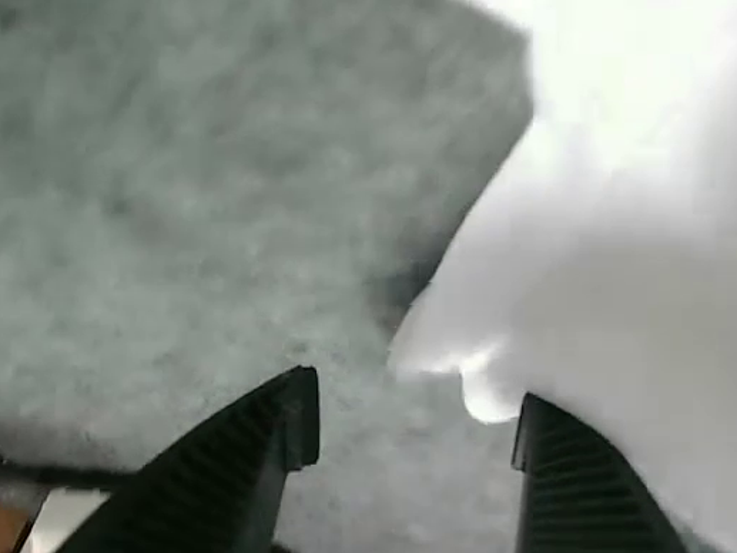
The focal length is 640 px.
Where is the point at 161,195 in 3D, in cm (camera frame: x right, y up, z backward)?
(-3.8, 1.5, -11.9)

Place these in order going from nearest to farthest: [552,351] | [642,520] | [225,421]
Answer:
1. [642,520]
2. [225,421]
3. [552,351]

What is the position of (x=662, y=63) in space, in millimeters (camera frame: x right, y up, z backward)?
(40, 29, -88)

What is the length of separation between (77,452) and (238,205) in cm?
12.7

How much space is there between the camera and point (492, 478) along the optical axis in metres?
0.171

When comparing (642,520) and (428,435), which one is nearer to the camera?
(642,520)

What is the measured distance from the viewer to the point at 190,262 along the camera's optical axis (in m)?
0.131

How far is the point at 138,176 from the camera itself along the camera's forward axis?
0.384ft

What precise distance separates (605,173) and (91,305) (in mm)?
112

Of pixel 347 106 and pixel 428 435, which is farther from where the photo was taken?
pixel 428 435

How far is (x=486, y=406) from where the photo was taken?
0.147 m

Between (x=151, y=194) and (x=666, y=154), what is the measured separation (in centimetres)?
8.8

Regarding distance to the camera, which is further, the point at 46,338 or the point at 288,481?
the point at 288,481

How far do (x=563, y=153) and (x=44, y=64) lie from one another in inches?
3.29

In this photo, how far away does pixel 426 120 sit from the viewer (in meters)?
0.099

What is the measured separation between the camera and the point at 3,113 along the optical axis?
0.112m

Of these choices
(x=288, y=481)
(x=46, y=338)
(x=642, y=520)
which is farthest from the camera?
(x=288, y=481)

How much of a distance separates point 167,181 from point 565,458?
0.273 feet

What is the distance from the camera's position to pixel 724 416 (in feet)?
0.452

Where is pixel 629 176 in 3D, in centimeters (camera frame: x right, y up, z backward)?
(4.1, 1.6, -10.1)

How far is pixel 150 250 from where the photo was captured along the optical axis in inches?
5.13

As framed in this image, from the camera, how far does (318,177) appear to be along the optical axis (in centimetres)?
11.0
